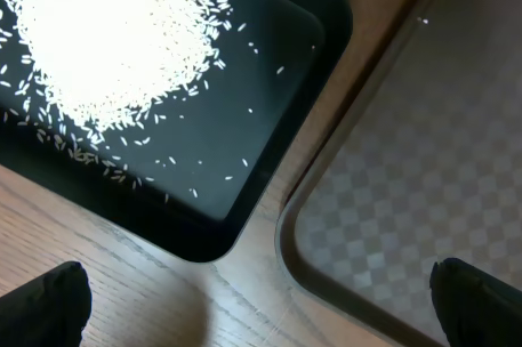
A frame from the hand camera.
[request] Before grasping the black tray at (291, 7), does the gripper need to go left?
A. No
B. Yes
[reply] A
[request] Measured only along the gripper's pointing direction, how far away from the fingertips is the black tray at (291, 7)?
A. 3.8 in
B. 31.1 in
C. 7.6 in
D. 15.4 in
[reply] C
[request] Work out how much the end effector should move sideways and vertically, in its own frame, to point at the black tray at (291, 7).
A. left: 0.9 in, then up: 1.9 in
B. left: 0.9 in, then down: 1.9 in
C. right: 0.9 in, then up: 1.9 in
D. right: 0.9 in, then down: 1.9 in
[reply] C
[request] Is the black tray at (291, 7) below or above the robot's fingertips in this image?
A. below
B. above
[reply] B
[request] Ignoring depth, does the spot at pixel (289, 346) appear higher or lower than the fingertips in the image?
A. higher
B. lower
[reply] B
